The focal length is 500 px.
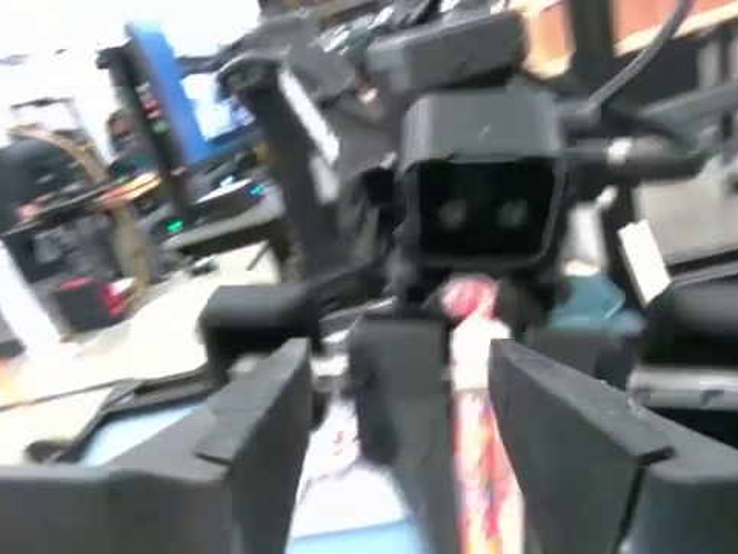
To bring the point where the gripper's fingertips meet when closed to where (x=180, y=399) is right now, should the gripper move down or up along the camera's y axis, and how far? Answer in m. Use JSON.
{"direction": "down", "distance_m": 0.153}

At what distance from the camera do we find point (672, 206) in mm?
2754

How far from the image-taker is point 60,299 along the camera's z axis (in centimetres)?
382.7

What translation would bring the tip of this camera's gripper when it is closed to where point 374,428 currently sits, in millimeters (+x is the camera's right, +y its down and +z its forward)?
(-6, 27, 47)

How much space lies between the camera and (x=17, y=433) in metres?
2.717

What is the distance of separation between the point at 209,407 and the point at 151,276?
4978 mm

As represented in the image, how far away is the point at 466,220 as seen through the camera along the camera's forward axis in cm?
16.0

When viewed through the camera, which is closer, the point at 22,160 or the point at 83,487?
the point at 83,487

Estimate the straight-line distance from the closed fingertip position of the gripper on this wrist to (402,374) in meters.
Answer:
0.034

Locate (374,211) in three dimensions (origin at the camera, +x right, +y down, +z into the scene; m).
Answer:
(0.003, -0.035, 0.269)

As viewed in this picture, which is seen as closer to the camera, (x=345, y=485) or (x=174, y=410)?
(x=345, y=485)

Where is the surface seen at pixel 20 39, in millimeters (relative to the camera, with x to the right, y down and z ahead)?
(-3189, -2174, 4468)

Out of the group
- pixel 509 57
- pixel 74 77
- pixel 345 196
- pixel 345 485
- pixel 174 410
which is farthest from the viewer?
pixel 74 77

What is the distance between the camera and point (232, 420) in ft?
0.223

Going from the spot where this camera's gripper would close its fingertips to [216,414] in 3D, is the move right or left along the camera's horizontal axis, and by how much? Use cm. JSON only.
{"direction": "left", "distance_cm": 3.0}

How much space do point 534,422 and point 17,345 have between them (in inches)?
187.09

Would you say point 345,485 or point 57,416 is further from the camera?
point 57,416

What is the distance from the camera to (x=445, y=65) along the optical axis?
0.193 meters

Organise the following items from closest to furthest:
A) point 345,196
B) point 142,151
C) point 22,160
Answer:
point 345,196, point 142,151, point 22,160

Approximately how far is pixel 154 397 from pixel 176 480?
29.45 inches

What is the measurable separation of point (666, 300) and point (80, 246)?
4809mm

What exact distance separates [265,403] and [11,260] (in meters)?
4.817

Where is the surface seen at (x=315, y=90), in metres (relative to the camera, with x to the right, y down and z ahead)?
(-0.036, -0.127, 0.340)

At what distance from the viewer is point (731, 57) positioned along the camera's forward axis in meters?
2.433

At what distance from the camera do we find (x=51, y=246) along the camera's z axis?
13.675ft

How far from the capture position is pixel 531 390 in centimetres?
8.7

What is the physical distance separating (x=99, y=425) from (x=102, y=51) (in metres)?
0.746
